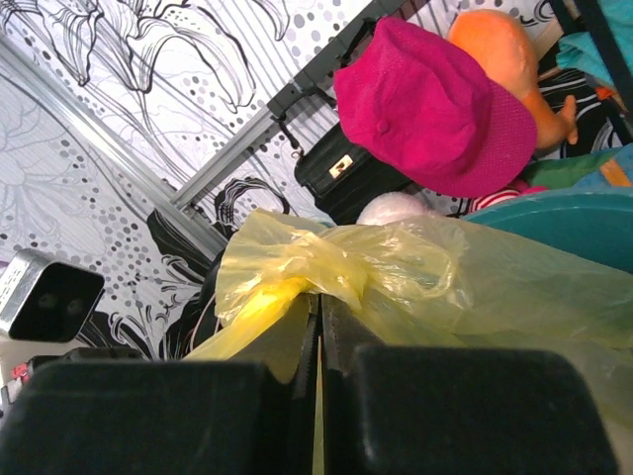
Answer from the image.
**How much farther from the camera is point (64, 106) than point (209, 71) (cm)? Round it. Don't use digits.**
Eleven centimetres

**How much farther from the camera is point (314, 31) than point (405, 138) (cm)? Round it. Don't use digits.**
Eleven centimetres

**How much farther from the camera is point (160, 238) than point (486, 66) (cm)? Round it. Don't use digits.**
Forty-one centimetres

**Say the depth of point (547, 166). I need it in cm. Round it. Don't use digits.**
Fifty-four centimetres

